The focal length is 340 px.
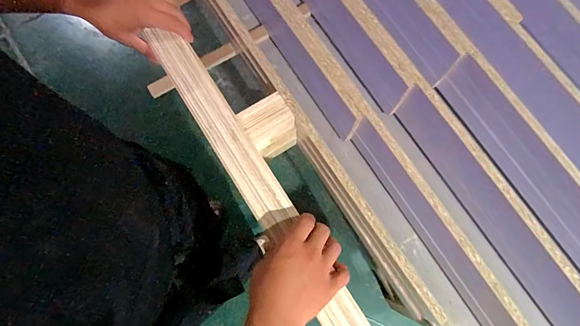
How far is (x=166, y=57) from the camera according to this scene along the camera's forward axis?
0.527 m

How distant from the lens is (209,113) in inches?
19.70

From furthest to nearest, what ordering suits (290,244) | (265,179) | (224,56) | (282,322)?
1. (224,56)
2. (265,179)
3. (290,244)
4. (282,322)

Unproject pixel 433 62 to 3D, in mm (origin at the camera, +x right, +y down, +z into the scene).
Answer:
(274, -192, 644)

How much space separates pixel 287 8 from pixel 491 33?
392 millimetres

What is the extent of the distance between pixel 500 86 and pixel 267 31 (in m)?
0.461

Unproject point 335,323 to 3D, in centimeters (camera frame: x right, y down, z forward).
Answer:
(5.8, 20.7, 43.4)

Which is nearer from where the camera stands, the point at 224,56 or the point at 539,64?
the point at 539,64

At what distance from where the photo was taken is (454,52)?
1.968 feet

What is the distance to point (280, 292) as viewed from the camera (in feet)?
1.262

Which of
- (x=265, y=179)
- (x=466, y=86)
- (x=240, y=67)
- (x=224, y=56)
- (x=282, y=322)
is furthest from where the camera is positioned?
(x=240, y=67)

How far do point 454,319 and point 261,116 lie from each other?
1.650 feet

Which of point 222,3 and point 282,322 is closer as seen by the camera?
point 282,322

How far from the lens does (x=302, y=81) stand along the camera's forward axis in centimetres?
70.3

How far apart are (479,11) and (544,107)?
0.745ft

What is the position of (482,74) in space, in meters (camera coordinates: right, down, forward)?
(0.333, -0.153, 0.584)

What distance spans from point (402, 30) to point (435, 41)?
7.3 centimetres

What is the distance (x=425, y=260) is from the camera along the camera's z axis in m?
0.621

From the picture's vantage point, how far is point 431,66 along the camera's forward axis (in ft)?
2.143

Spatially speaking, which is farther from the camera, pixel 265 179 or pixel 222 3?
pixel 222 3

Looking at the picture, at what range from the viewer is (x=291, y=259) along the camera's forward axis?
404 millimetres

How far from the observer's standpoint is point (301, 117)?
0.548m

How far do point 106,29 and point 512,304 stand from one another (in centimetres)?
71.0
